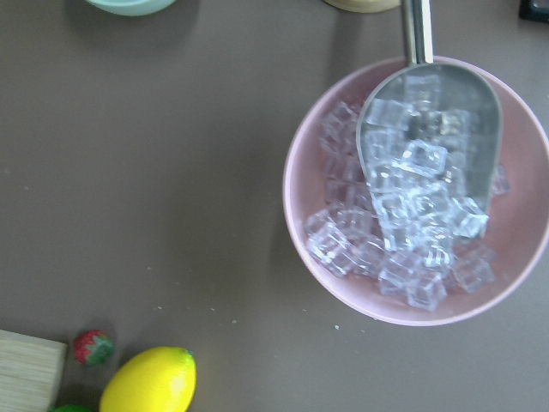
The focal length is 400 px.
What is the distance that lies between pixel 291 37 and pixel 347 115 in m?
0.125

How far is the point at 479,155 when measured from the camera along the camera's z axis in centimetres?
29.6

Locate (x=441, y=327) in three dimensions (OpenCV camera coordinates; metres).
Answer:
(0.160, 0.118, 0.382)

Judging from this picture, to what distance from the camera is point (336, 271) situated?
12.75 inches

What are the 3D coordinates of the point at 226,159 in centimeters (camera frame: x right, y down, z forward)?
(-4.9, -4.5, 39.0)

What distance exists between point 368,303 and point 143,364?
0.649 feet

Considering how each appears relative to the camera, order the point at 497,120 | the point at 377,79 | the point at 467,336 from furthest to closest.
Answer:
the point at 467,336, the point at 377,79, the point at 497,120

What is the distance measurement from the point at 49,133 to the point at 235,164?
7.36 inches

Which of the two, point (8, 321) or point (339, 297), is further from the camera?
point (8, 321)

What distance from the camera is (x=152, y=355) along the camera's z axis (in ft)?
1.137

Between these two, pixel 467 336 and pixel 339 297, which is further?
pixel 467 336

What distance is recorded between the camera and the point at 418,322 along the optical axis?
0.286 m

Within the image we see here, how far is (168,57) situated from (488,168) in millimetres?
307

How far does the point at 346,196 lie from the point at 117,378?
0.830 feet

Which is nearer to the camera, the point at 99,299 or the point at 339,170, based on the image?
the point at 339,170

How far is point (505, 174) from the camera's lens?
33.0cm

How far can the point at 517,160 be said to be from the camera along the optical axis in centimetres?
31.7

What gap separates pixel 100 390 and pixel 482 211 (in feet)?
1.236

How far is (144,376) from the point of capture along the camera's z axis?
1.096 feet

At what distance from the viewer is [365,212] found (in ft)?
1.071

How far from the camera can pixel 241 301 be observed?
384 millimetres

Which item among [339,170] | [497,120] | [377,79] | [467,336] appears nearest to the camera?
[497,120]

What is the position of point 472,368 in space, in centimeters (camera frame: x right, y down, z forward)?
(18.9, 15.7, 38.0)
